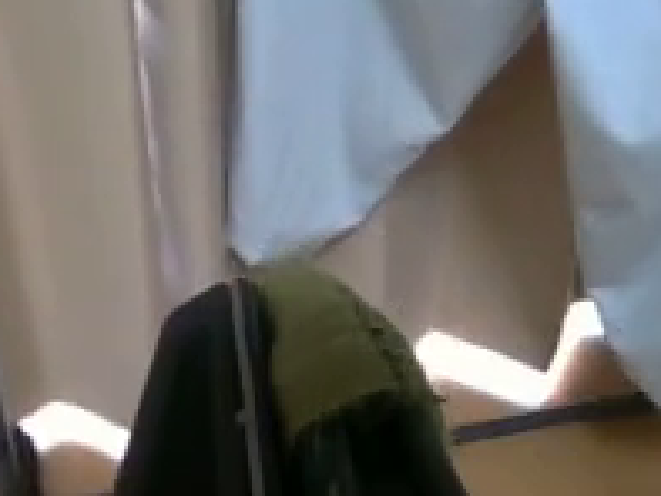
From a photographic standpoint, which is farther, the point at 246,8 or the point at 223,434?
the point at 246,8

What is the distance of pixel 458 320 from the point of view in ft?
3.97

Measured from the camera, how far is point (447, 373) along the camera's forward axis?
48.88 inches

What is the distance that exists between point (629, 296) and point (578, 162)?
15.0cm

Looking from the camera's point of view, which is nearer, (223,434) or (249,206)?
(223,434)

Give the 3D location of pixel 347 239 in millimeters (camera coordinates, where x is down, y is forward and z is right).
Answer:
(-8, 1082, 11)

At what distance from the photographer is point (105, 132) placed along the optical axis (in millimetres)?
941

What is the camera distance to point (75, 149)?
962 millimetres

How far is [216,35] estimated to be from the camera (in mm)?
899

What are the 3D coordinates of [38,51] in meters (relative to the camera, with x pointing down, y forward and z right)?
(-0.162, 0.907, -0.242)

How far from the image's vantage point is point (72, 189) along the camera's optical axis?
99.0 centimetres

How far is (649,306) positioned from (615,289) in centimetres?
2.7

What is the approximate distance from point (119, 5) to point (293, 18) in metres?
0.14

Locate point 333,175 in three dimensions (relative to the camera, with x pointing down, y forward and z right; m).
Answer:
(-0.063, 0.990, -0.002)

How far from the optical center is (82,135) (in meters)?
0.95

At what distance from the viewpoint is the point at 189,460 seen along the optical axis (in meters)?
0.10

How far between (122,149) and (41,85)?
86mm

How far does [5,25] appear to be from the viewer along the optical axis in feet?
2.95

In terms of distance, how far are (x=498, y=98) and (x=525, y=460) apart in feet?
1.23

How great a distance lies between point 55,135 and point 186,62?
143 millimetres
